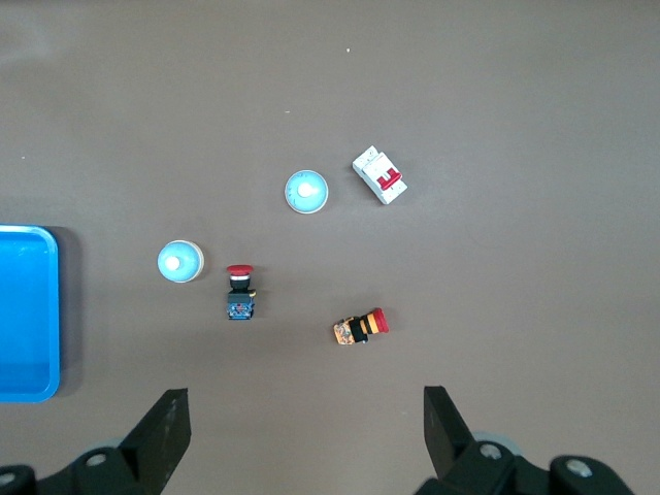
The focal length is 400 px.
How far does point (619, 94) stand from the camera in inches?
23.36

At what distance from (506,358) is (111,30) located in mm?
778

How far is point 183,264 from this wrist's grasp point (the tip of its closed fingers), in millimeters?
457

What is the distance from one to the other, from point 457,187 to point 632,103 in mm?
291

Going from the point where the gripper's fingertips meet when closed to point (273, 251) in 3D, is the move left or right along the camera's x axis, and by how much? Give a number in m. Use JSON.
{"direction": "left", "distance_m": 0.078}

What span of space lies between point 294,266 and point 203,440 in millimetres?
311

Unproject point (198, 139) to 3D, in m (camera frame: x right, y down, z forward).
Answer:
(-0.201, -0.164, 0.597)

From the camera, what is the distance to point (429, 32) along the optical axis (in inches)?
23.17

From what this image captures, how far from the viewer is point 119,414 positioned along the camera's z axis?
2.035ft

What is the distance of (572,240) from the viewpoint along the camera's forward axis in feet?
1.989

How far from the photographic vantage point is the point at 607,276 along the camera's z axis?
609 millimetres

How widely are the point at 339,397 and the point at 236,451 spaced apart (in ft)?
0.604

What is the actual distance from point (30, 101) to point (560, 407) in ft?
3.081

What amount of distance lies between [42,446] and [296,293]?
0.469 metres

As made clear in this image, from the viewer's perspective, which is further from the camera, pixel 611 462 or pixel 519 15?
pixel 611 462

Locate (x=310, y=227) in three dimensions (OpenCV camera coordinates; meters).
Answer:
(-0.033, -0.033, 0.605)

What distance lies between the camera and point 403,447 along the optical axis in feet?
2.046

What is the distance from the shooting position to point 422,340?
0.615 metres

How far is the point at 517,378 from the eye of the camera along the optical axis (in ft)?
2.028

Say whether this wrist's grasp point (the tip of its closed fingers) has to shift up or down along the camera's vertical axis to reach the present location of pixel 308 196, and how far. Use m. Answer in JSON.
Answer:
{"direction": "up", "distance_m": 0.134}

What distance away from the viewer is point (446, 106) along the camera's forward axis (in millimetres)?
595

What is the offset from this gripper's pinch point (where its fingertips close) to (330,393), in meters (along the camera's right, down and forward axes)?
(0.008, 0.165, 0.455)

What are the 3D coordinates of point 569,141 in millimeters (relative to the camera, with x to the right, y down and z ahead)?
(358, -162, 598)
